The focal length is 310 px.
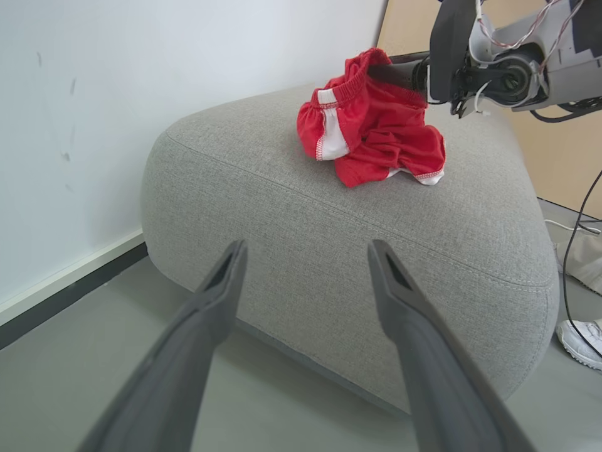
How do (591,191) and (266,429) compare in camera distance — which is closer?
(266,429)

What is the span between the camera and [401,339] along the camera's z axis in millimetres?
89

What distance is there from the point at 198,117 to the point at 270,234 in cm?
20.5

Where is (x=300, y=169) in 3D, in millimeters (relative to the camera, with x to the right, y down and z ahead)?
(1, -64, 350)

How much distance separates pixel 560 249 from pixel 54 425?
48.65 inches

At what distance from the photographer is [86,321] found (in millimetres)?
483

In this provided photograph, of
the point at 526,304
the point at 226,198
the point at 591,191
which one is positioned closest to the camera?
the point at 526,304

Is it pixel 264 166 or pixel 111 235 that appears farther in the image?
pixel 111 235

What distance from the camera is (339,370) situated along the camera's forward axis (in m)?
0.38

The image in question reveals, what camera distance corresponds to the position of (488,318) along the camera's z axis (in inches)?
11.36

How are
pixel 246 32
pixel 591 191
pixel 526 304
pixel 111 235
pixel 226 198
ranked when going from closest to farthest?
1. pixel 526 304
2. pixel 226 198
3. pixel 111 235
4. pixel 246 32
5. pixel 591 191

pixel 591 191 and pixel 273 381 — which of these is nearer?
pixel 273 381

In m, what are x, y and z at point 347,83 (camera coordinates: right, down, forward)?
(0.048, -0.143, 0.309)

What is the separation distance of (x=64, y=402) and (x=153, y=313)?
0.561 ft

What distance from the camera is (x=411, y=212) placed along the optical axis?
32.0cm

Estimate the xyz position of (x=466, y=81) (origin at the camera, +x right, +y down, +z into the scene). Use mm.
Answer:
(154, -135, 280)

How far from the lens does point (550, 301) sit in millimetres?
292

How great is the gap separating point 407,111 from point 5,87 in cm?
44.5

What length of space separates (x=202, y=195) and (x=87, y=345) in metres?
0.32

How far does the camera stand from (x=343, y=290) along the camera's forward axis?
1.083 feet

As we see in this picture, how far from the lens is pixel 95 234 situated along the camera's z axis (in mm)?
504

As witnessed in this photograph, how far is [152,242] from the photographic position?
17.22 inches

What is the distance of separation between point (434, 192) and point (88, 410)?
520 mm
